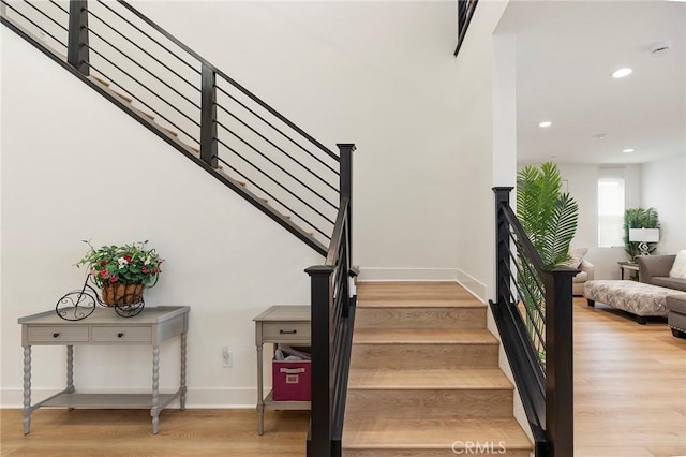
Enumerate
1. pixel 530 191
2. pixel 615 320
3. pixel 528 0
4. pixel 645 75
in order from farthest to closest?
pixel 615 320 > pixel 645 75 > pixel 530 191 > pixel 528 0

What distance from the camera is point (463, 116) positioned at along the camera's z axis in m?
3.94

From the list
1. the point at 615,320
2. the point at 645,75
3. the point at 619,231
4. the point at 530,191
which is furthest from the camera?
the point at 619,231

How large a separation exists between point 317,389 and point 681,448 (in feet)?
6.86

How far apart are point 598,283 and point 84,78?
23.2 ft

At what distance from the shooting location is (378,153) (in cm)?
439

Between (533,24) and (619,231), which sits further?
(619,231)

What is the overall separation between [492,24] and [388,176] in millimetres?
1840

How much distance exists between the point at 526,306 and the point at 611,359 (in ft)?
6.77

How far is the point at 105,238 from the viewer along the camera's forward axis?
3350mm

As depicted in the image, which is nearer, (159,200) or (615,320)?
(159,200)

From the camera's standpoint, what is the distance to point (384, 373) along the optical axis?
275 centimetres

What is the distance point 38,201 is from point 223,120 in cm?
181

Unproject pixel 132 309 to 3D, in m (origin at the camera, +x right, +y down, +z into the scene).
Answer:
(-1.56, 0.60, 3.09)

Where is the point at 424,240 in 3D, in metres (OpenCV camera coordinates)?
(0.87, 0.13, 4.43)

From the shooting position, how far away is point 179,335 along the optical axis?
3287 mm

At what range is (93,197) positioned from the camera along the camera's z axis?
3.36 metres

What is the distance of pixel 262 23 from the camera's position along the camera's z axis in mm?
4379

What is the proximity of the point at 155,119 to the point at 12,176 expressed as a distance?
4.86ft

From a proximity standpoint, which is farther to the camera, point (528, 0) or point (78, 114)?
point (78, 114)

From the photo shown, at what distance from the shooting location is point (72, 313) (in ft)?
10.2

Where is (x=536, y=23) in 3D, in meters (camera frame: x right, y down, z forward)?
(1.27, -1.35, 2.75)

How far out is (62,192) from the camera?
11.0ft
